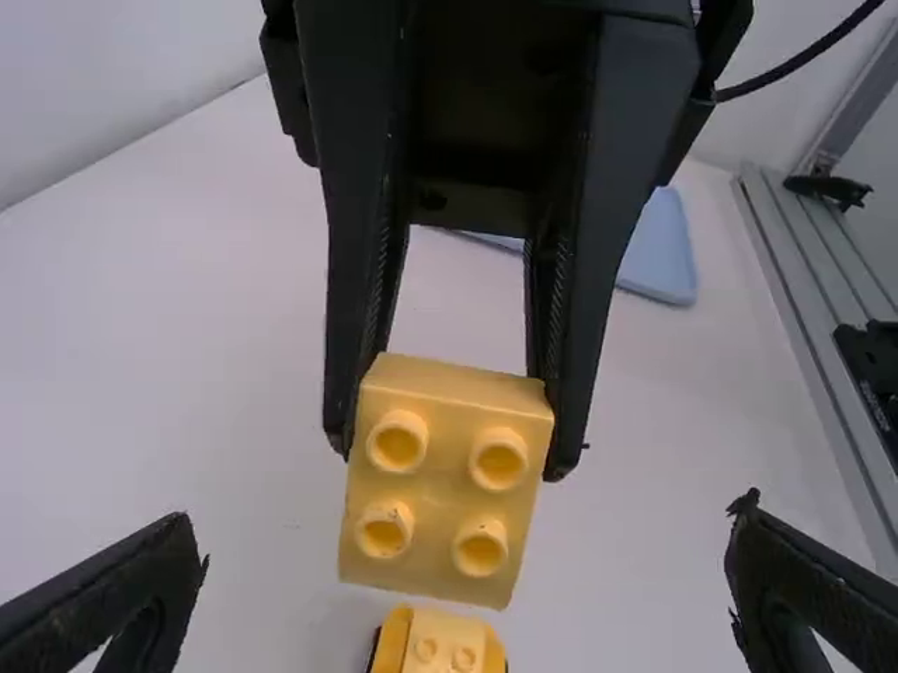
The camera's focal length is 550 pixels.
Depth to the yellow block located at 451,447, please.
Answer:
8.8 centimeters.
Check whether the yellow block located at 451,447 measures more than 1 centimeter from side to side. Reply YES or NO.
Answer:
YES.
